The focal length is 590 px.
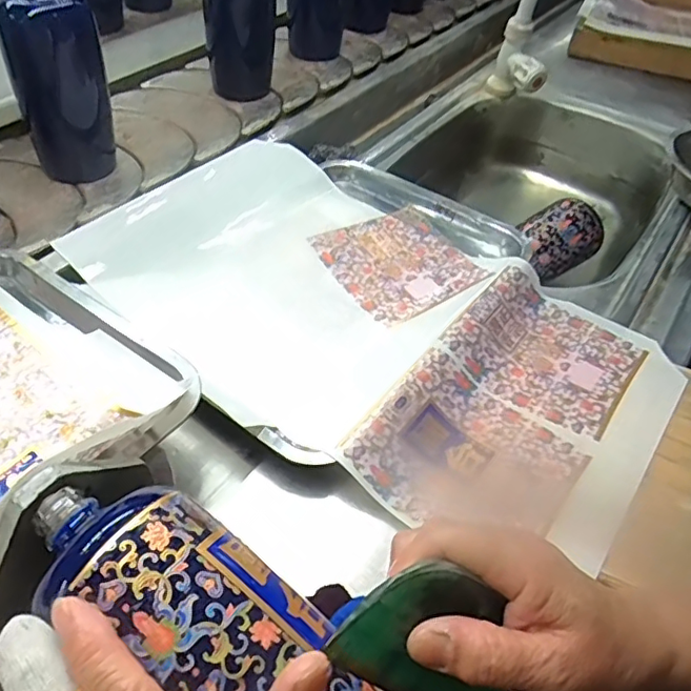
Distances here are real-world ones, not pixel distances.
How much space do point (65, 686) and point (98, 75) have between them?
0.540m

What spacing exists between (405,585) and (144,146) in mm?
590

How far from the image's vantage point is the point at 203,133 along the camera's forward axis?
0.695m

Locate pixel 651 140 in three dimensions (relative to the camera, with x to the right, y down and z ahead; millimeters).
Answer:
(432, -290, 859)

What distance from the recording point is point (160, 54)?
2.691ft

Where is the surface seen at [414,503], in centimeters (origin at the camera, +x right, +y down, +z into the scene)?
(4.7, 10.8, 40.2)

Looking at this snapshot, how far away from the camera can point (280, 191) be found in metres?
0.619

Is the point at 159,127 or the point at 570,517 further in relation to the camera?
the point at 159,127

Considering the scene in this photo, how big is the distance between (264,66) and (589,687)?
0.743 m

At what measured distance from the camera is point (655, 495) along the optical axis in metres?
0.417

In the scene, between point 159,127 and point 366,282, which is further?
point 159,127

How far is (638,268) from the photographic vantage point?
0.611 metres

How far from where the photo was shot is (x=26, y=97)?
546mm

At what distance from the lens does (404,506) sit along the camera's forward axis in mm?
399

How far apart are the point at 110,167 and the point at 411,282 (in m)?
0.346

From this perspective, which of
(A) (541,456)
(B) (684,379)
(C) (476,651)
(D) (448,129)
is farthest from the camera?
(D) (448,129)

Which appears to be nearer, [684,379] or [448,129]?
[684,379]

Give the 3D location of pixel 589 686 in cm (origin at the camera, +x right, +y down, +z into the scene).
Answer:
(9.5, 13.3, 23.0)

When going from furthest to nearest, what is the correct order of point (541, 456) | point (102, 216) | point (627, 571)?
point (102, 216), point (541, 456), point (627, 571)

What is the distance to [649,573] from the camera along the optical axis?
1.227 feet

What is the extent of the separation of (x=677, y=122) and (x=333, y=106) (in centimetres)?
53.8

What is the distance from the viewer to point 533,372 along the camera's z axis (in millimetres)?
495

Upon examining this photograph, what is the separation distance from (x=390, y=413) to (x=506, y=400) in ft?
0.341
